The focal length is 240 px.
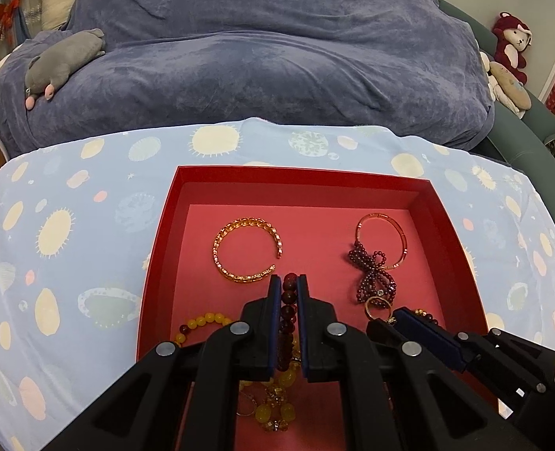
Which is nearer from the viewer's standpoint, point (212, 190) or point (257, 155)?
point (212, 190)

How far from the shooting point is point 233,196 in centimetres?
21.5

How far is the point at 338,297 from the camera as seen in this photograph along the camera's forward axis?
18.4cm

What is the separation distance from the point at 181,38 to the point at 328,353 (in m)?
1.123

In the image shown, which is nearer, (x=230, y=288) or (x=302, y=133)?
(x=230, y=288)

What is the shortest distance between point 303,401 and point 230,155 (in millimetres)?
253

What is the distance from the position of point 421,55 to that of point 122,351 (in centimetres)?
129.0

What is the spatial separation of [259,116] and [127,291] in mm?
633

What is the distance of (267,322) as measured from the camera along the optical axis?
0.085m

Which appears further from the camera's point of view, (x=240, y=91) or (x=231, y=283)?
(x=240, y=91)

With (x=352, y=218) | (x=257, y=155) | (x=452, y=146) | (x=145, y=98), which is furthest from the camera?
(x=452, y=146)

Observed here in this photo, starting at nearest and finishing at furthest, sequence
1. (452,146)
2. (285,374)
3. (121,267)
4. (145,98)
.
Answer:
1. (285,374)
2. (121,267)
3. (145,98)
4. (452,146)

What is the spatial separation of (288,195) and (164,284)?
130 millimetres

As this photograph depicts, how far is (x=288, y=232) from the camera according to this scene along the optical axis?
21.4 cm

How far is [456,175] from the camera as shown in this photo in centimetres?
29.4

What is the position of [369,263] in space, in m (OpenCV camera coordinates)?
(0.076, 0.032, 0.191)

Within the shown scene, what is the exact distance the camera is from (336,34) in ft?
2.506

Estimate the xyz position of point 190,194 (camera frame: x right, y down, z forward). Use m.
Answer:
(-0.079, -0.028, 0.209)

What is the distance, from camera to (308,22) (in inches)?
28.87

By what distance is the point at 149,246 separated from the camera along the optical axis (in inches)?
7.68

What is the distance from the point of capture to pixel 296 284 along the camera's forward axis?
11.9cm

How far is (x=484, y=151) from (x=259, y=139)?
3.672 ft

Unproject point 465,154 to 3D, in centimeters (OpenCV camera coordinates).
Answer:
(34.8, -13.0, 33.7)
